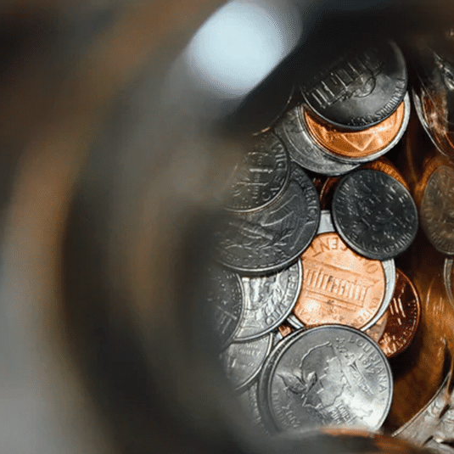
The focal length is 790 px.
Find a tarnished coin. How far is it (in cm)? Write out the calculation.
Pixel: (327, 381)
Opposite edges: (260, 391), (391, 372)
Size in pixels = √((391 - 260)² + (391 - 372)²) = 132 px
Physical size ≈ 2.5 cm
Depth = focal length × physical size / size in pixels = 790 × 2.5 / 132 = 15.0 cm
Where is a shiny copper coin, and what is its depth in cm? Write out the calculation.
Pixel: (356, 137)
Opposite edges: (313, 138), (400, 129)
Size in pixels = √((400 - 313)² + (138 - 129)²) = 87 px
Physical size ≈ 1.7 cm
Depth = focal length × physical size / size in pixels = 790 × 1.7 / 87 = 15.4 cm
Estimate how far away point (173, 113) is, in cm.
8.9
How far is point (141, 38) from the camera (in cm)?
8.7
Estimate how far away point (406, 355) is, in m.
0.154
